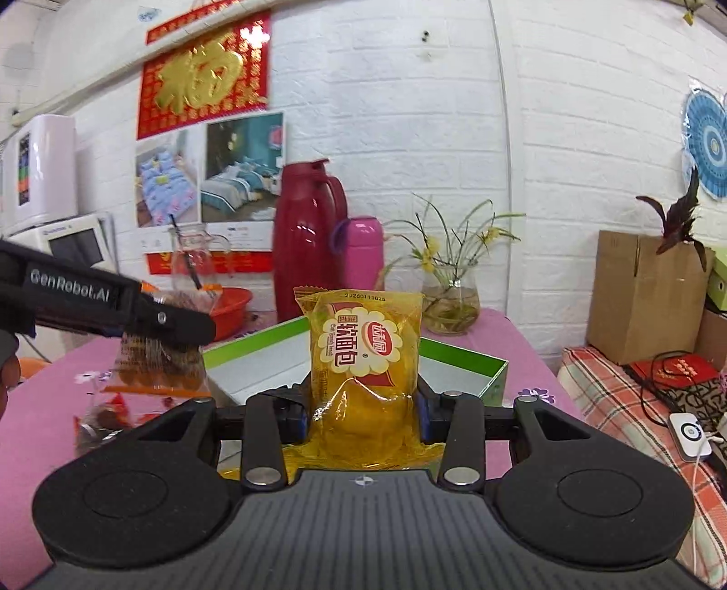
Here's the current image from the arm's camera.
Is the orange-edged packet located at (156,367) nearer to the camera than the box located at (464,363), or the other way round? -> the orange-edged packet
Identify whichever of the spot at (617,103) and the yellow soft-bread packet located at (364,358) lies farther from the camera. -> the spot at (617,103)
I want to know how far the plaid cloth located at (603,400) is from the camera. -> approx. 0.441 m
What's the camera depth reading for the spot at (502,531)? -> approx. 0.041 m
